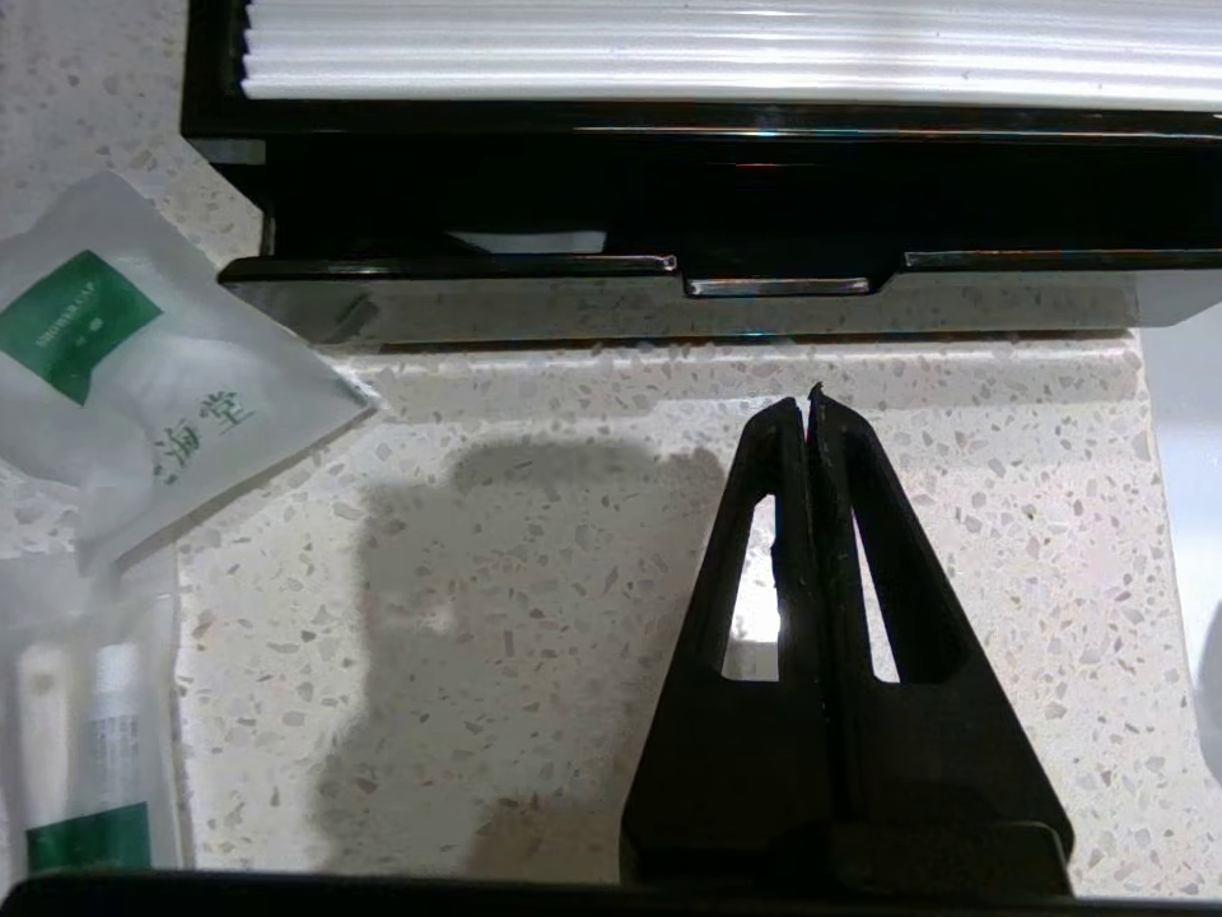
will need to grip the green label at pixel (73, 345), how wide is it 2.8 cm
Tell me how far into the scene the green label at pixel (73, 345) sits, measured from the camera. 18.1 cm
